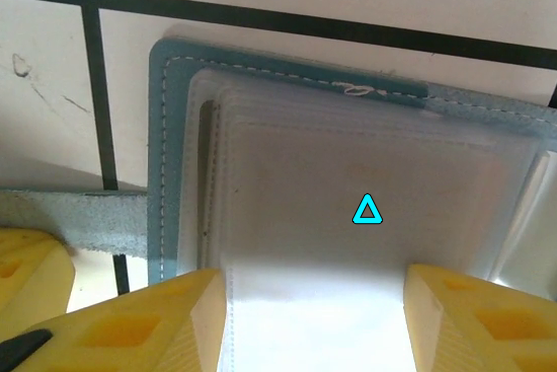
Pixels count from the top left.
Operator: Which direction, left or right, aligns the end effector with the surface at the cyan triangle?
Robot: right
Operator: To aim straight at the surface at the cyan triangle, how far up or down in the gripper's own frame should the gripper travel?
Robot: 0.9 in up
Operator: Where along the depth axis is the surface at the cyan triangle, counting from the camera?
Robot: 3.3 in
